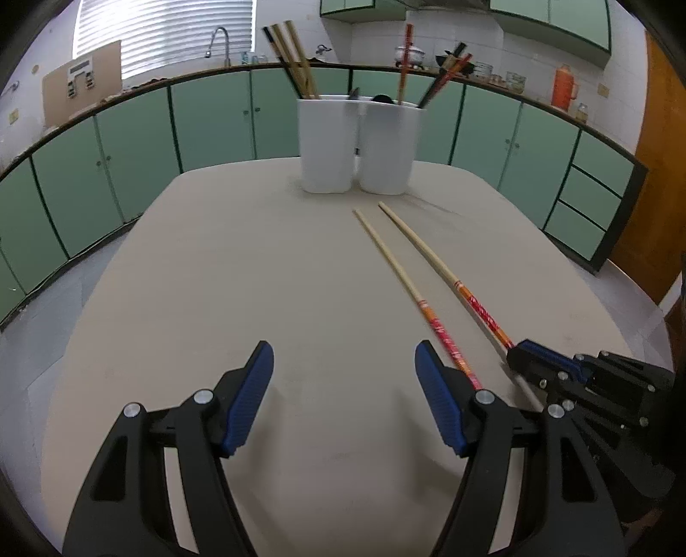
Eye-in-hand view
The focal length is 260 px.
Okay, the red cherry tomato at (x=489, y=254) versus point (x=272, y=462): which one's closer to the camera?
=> Can't see any red cherry tomato
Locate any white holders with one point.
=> (x=365, y=146)
